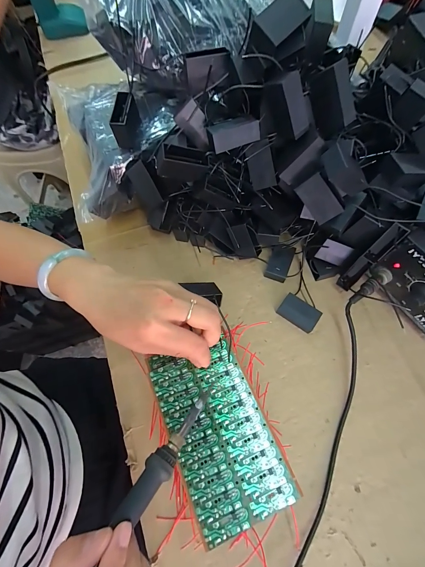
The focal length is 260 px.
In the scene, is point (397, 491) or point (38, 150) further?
point (38, 150)

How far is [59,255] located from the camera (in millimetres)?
271

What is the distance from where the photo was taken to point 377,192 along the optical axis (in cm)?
28.6

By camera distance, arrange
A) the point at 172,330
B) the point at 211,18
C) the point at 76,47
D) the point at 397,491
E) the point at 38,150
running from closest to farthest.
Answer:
the point at 172,330 < the point at 397,491 < the point at 211,18 < the point at 76,47 < the point at 38,150

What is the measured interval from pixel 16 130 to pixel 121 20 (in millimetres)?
715

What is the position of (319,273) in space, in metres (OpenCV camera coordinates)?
(0.141, -0.011, 0.337)

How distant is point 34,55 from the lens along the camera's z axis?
753 millimetres

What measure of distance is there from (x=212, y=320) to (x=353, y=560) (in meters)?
0.277

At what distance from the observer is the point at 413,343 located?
1.021ft

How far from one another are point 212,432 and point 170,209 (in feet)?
0.831

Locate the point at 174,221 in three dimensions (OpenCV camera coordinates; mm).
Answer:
(-47, -77, 340)

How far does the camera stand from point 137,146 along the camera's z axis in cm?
31.6

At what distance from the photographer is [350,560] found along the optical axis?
233 millimetres

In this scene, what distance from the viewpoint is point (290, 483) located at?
8.70 inches

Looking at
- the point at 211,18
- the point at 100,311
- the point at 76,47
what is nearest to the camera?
the point at 100,311

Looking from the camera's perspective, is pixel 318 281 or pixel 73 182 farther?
pixel 73 182

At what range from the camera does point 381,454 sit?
0.269m

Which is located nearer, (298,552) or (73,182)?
(298,552)

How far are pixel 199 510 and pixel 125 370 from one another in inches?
6.56

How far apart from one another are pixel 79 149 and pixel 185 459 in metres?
0.500

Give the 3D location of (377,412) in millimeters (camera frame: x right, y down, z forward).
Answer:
(192, 151, 286)

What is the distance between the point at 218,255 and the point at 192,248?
0.042 meters

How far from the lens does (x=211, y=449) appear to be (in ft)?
0.775
